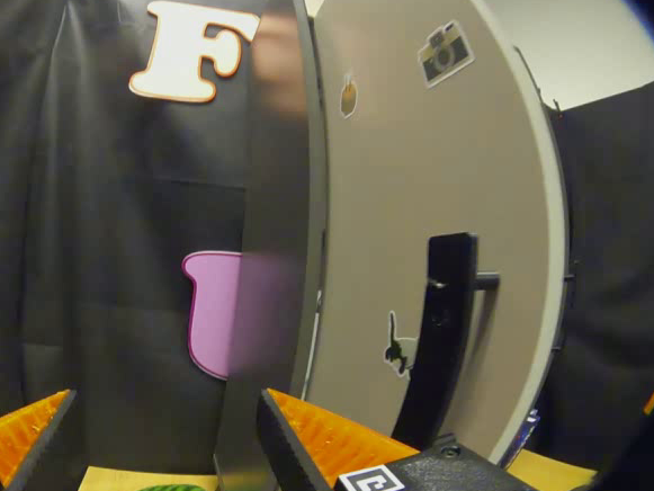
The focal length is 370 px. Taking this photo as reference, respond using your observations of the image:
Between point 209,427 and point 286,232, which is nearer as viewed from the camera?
point 286,232

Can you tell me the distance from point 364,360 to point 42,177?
58.9 centimetres

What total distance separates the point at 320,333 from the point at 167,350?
39.2 cm

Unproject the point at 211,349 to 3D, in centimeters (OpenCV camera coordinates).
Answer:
(-21.3, 23.4, 65.3)

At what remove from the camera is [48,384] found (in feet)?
1.463

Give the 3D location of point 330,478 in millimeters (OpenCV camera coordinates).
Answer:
(10, 73, 84)

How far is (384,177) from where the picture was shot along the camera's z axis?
0.295 metres

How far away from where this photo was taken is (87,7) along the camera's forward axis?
1.692 feet

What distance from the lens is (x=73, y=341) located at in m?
0.506

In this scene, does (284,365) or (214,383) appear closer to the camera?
(284,365)

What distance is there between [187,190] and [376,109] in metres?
0.453

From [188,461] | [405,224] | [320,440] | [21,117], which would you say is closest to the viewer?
[320,440]

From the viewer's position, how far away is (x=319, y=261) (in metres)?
0.387

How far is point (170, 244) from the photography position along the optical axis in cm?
61.5

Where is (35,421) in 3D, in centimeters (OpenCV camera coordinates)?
(-8.9, 7.3, 7.9)

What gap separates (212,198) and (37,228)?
0.332 metres

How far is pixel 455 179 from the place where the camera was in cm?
21.6

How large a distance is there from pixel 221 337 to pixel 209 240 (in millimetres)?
217

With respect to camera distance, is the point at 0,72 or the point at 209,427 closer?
the point at 0,72

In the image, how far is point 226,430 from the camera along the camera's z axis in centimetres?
60.4

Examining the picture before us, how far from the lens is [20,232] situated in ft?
1.354

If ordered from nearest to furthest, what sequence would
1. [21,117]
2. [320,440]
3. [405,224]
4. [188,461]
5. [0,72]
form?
[320,440] → [405,224] → [0,72] → [21,117] → [188,461]
